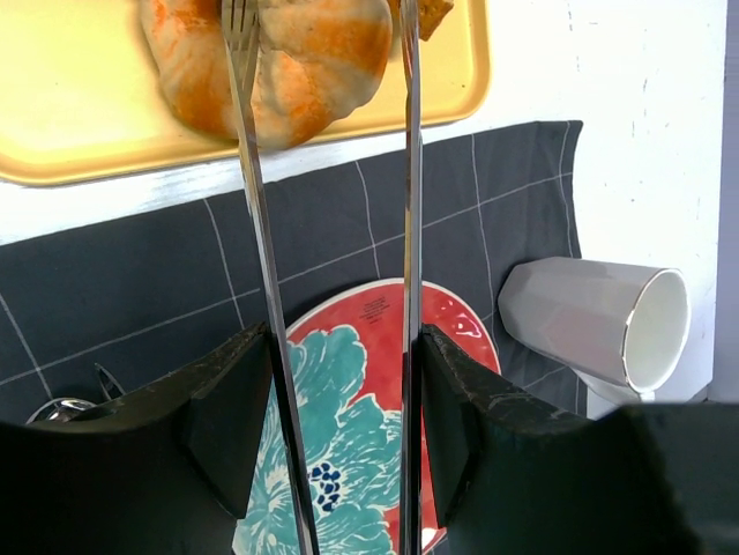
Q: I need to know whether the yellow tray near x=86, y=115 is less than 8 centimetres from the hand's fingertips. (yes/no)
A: No
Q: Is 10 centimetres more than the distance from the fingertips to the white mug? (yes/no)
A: No
